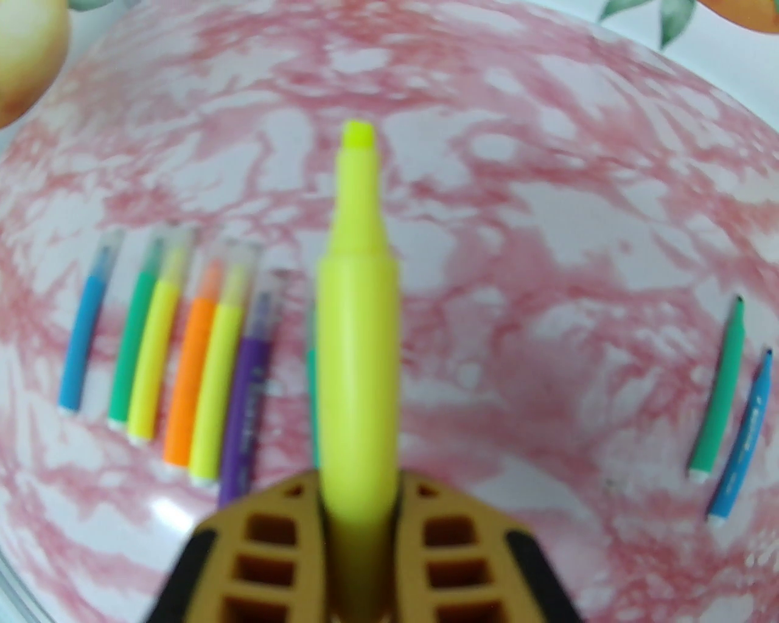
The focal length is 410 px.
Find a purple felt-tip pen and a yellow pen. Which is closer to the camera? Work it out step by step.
Purple felt-tip pen: at (252, 360), depth ≈ 19.5 cm
Yellow pen: at (358, 297), depth ≈ 7.5 cm
Depths: 7.5 < 19.5
Closer: yellow pen
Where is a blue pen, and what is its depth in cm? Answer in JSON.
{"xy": [101, 271], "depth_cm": 23.7}
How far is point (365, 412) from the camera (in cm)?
7.5
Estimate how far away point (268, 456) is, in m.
0.188
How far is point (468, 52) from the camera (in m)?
0.274
